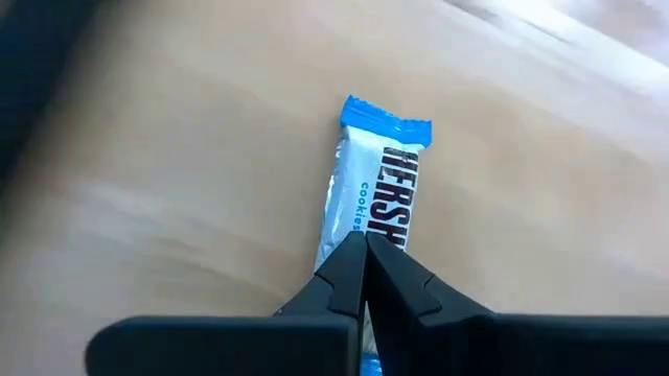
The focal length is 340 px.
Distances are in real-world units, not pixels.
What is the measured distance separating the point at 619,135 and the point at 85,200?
206 millimetres

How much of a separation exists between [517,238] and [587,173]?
4.2 cm

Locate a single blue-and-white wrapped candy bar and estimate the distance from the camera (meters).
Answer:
[373,179], 0.115 meters

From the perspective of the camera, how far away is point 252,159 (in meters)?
0.119

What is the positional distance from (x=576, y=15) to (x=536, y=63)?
0.030 meters

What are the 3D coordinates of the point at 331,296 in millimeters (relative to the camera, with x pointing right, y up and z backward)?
(-1, -20, -65)

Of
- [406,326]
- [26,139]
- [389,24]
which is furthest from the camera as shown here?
[389,24]

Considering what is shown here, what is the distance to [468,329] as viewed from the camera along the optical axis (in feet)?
0.134

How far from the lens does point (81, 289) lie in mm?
108

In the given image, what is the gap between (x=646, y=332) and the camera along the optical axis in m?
0.035

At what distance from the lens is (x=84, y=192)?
0.363 feet

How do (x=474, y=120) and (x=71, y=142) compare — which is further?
(x=474, y=120)

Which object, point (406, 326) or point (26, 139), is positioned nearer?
point (406, 326)

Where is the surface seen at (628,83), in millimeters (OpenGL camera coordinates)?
(126, 47, -144)

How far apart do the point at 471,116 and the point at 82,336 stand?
15.6 cm

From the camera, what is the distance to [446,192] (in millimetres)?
128

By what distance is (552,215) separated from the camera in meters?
0.134

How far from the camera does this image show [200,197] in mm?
116
